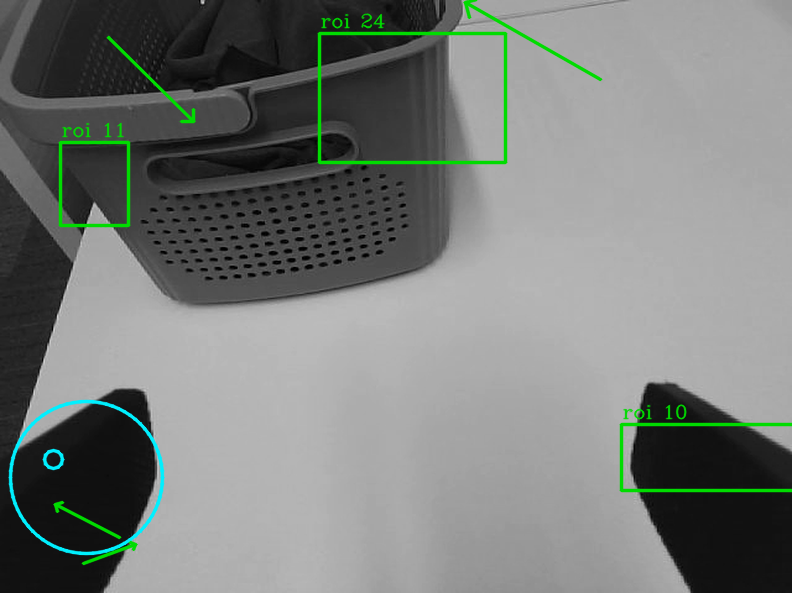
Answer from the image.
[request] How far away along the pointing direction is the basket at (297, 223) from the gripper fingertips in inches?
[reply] about 11.0 inches
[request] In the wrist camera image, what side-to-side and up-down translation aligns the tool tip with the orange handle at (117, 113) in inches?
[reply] 5.4 inches to the left and 1.4 inches up
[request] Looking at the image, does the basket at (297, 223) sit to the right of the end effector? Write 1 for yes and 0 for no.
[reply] 0
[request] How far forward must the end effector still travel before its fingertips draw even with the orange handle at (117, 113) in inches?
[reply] about 8.6 inches
